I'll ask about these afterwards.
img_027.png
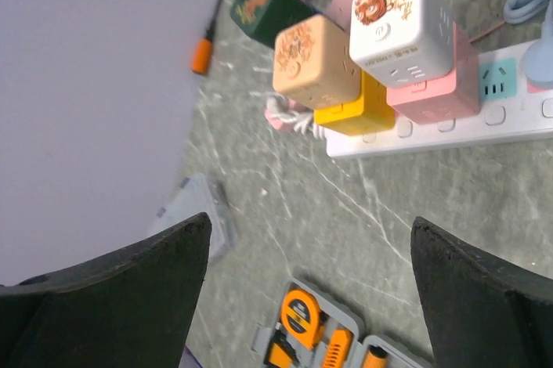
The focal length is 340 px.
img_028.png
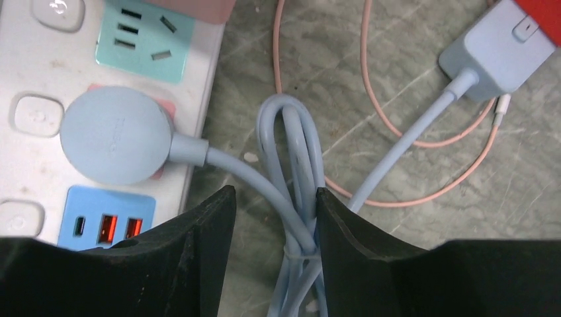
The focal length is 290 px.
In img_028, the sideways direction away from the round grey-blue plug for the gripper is right.
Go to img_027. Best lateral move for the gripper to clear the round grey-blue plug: left.
